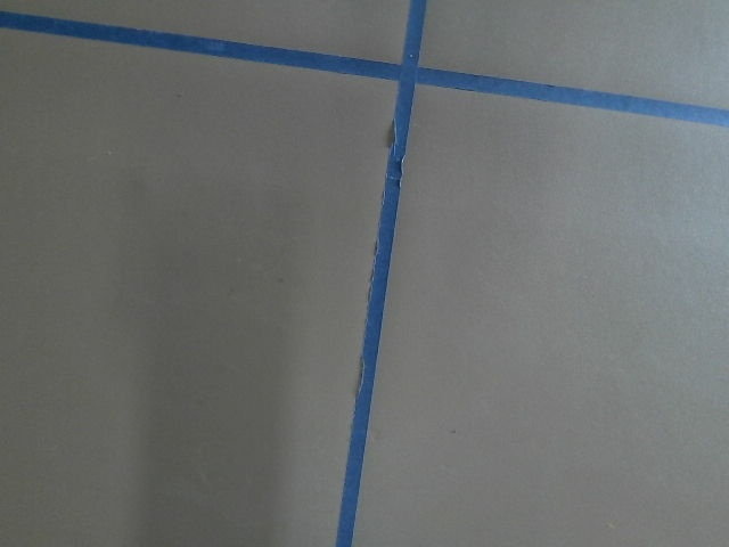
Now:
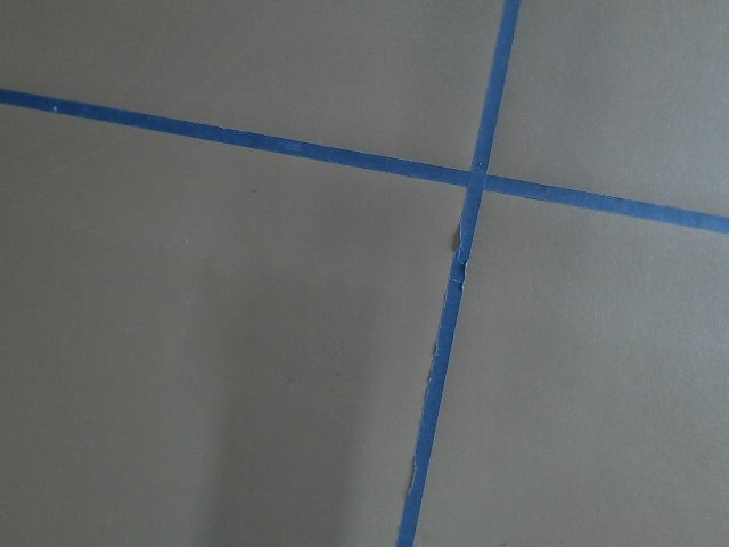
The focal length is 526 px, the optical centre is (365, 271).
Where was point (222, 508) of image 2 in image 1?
[172, 424]
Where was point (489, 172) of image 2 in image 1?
[420, 65]
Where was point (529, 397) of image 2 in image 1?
[470, 288]
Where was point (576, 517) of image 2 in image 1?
[521, 400]
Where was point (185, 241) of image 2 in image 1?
[107, 153]
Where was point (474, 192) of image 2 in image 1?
[406, 85]
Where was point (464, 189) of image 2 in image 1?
[396, 83]
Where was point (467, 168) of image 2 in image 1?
[398, 61]
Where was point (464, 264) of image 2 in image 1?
[400, 161]
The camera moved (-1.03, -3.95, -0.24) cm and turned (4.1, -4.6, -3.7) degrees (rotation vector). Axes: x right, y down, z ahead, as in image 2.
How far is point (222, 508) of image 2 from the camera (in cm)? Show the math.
Same point in image 1: (172, 424)
Lens distortion: small
Without the rotation = (172, 424) rotated by (-4.1, 4.6, 3.7) degrees = (204, 450)
Parallax in y = 450 - 508 = -58 px
Pixels from centre = 450 - 271 = 179 px
Depth = (focal length × move down - pixels from centre × move ahead) / parallax = (526 × (-3.95) - 179 × (-0.24)) / (-58) = (-2077.7 - (-42.96)) / (-58) = -2034.74 / (-58) = 35.1 cm
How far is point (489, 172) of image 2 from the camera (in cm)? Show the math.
Same point in image 1: (420, 65)
Lens distortion: small
Without the rotation = (420, 65) rotated by (-4.1, 4.6, 3.7) degrees = (473, 110)
Parallax in y = 110 - 172 = -62 px
Pixels from centre = 110 - 271 = -161 px
Depth = (focal length × move down - pixels from centre × move ahead) / parallax = (526 × (-3.95) - (-161) × (-0.24)) / (-62) = (-2077.7 - 38.64) / (-62) = -2116.34 / (-62) = 34.1 cm
